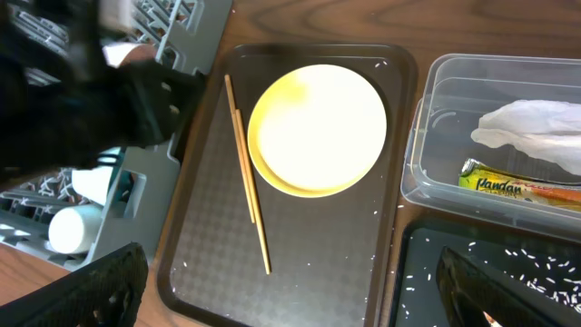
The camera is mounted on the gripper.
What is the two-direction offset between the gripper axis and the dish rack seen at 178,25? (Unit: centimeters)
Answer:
The gripper should go 15.9 cm left and 7.5 cm up.
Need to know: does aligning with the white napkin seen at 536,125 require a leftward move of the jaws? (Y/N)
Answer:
N.
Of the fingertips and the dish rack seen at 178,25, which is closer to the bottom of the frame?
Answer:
The fingertips are closer to the bottom edge than the dish rack seen at 178,25.
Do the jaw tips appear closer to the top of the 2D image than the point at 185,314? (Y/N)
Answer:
Y.
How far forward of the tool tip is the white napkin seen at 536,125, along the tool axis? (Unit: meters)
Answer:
0.216 m.
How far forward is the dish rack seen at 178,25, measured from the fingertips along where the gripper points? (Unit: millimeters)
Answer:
388 mm or so.
